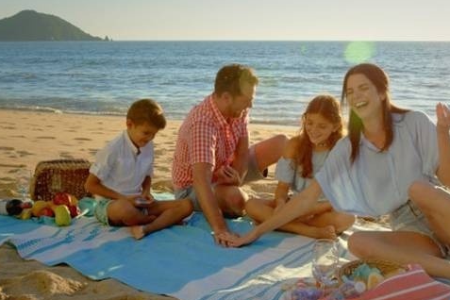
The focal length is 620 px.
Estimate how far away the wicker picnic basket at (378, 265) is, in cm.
329.9
